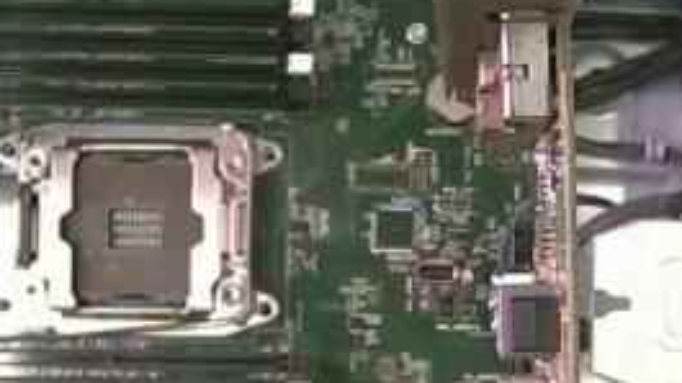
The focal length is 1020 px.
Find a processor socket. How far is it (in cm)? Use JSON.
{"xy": [132, 209], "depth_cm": 36.2}
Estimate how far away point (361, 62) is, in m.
0.369
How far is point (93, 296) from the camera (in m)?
0.360
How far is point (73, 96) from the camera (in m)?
0.363
